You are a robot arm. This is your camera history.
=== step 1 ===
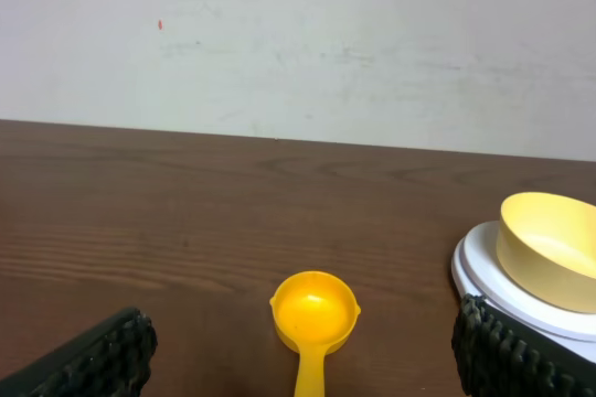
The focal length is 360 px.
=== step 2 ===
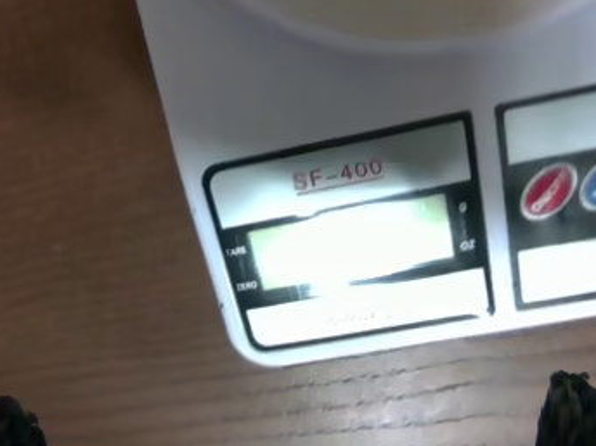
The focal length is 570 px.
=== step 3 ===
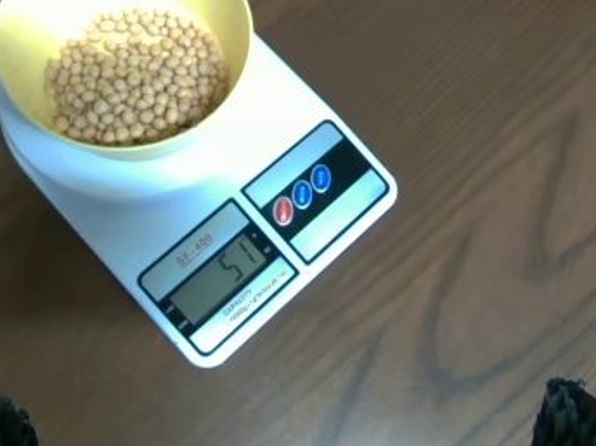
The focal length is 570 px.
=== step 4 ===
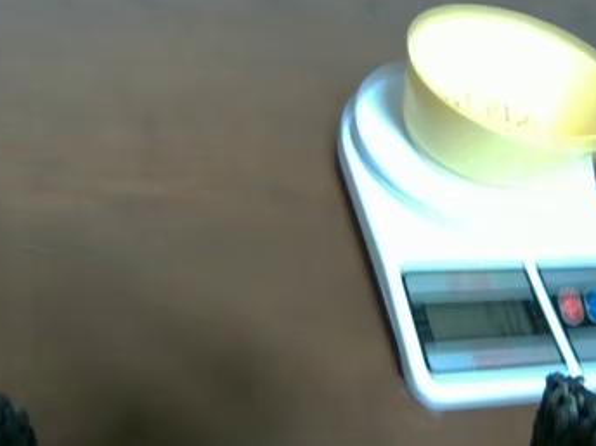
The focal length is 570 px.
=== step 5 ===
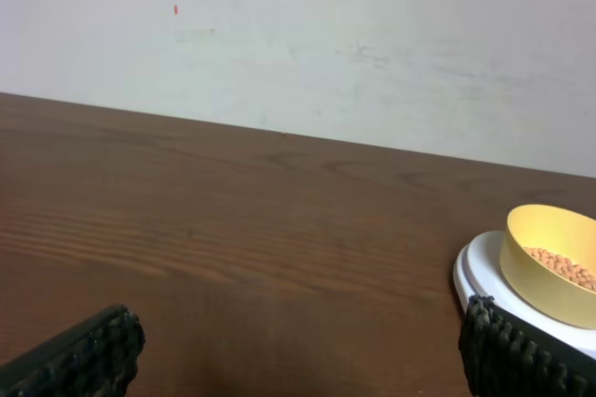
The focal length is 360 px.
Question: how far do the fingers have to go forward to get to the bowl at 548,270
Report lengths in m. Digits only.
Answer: 0.139

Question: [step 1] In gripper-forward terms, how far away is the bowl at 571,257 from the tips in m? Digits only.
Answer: 0.198

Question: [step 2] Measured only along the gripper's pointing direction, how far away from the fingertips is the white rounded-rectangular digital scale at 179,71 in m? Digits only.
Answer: 0.068

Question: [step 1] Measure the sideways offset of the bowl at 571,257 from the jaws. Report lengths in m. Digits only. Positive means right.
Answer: 0.245

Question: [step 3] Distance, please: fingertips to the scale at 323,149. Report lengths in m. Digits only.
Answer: 0.240

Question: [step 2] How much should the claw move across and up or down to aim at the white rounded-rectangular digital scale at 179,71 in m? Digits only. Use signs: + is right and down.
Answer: -0.025, -0.046

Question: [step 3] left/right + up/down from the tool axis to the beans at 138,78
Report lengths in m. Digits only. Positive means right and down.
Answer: -0.077, -0.012

